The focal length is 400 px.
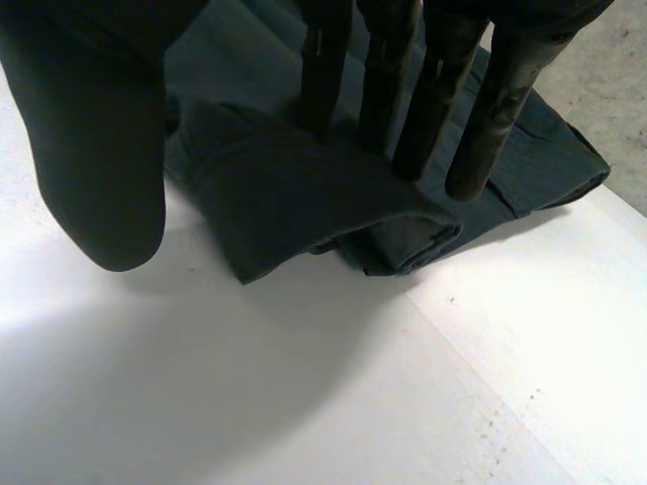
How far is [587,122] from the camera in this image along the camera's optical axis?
561 mm

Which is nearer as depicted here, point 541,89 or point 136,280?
point 136,280

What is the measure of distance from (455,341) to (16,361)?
5.72 inches

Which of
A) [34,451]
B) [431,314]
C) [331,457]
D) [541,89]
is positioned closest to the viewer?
[34,451]

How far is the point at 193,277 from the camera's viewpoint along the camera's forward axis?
0.416 feet

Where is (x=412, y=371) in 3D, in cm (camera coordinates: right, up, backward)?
(3.3, -4.7, -14.1)

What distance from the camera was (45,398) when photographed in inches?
3.58

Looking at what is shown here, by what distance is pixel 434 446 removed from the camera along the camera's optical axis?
4.88 inches

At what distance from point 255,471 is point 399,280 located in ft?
0.32

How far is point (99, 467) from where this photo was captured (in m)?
0.09

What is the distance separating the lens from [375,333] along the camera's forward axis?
0.15 meters

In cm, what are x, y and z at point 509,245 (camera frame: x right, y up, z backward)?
(11.7, -0.4, -24.5)

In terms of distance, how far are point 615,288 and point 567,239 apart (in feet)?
0.15

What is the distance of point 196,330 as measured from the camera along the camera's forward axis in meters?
0.12

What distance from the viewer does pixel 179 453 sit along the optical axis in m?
0.09

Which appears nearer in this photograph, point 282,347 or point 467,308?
point 282,347

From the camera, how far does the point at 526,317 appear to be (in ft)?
0.65

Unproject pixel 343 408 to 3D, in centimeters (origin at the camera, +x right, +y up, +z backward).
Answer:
(0.7, -5.1, -12.0)

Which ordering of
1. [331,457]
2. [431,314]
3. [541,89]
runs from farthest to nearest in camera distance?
[541,89] > [431,314] > [331,457]

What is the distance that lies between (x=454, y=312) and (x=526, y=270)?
0.282ft

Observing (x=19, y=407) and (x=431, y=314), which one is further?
(x=431, y=314)

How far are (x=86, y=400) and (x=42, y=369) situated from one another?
1.3 centimetres
